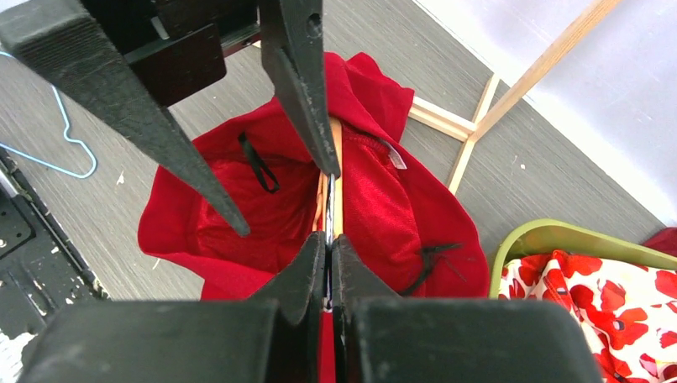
Q1. What distance is there between the point at <589, 112> and the point at <522, 13> (m)? Digits only.
A1. 0.196

Q2. Taking 0.09 m as the threshold, is the point at <177, 89> beyond it from the camera? Yes or no?
A2. Yes.

Q3. need distance the point at <574, 55> to the point at <177, 89>
[m] Digits only.
A3. 0.612

Q4. What depth would a depth sensor at the camera report for the point at <589, 112> (m)? Digits only.
A4. 0.598

Q5. Straight-line distance, the point at <635, 313> to the point at <532, 9> (m)? Digits only.
A5. 0.451

Q6. The point at <574, 55> and the point at <635, 313>: which of them is farther from the lens?
A6. point at <574, 55>

Q7. What distance is the point at <86, 114> from the camera at (m)? Digits only.
A7. 0.557

Q8. Say the depth of the point at <532, 9>. [m] Digits only.
A8. 0.564

